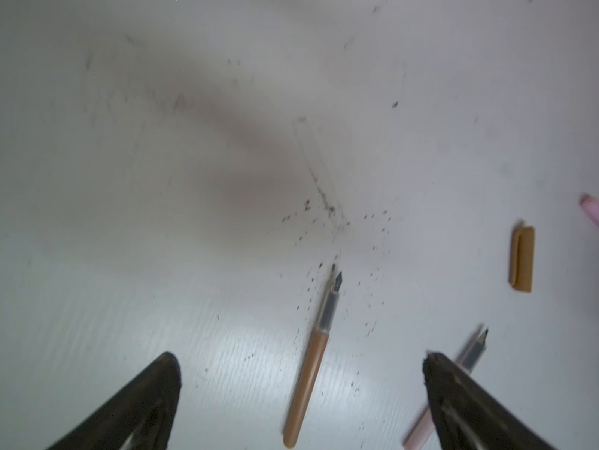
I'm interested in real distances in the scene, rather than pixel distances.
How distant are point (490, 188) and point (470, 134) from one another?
0.051 meters

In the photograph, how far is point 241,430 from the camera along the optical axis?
182 millimetres

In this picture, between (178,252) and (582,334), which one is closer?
(178,252)

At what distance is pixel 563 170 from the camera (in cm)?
25.4

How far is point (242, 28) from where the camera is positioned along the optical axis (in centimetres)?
18.0

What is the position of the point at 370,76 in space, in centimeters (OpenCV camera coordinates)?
(5.8, -11.3, 20.3)

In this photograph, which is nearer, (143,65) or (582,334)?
(143,65)

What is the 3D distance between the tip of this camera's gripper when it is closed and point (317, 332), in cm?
9.7

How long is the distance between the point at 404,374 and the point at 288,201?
16.9cm

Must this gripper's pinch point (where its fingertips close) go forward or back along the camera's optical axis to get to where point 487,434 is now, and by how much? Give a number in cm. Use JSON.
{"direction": "back", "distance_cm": 3.1}

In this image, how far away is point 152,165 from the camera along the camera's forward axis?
168mm

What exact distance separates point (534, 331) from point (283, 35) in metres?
0.344

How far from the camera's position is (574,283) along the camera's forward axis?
25.8 centimetres

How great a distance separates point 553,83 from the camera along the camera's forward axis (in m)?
0.250

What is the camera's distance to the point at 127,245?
0.165 metres

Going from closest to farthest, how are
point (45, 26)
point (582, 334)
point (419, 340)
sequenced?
point (45, 26) → point (419, 340) → point (582, 334)

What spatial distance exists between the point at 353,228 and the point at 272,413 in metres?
0.144

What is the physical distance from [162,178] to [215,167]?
0.035m

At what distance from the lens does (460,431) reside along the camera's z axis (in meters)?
0.078

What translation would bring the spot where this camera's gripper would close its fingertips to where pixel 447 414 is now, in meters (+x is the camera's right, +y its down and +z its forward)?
(0.048, 0.007, -0.013)

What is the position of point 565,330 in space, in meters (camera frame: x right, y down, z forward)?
(0.277, 0.102, 0.256)

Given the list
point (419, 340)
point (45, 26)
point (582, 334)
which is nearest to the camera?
point (45, 26)

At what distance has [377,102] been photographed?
0.672ft

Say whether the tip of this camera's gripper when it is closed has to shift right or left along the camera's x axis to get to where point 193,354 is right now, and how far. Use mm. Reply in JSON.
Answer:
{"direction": "left", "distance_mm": 74}

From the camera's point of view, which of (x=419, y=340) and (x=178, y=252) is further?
(x=419, y=340)

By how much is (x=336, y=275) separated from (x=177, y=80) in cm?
17.2

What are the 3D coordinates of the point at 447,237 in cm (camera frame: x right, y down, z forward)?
(13.3, 1.0, 22.1)
